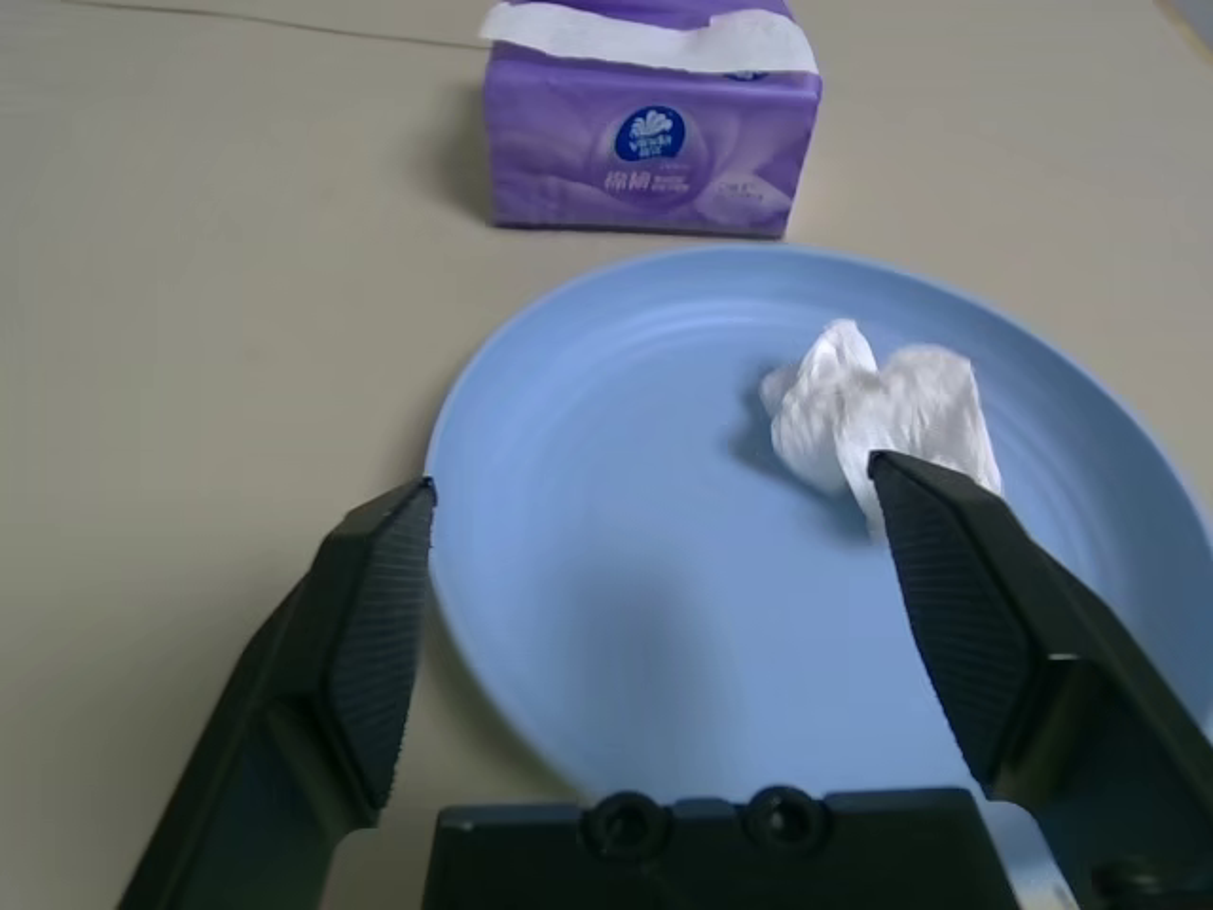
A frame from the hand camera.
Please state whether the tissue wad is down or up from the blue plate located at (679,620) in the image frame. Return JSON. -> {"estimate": "up"}
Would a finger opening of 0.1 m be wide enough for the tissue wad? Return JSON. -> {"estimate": true}
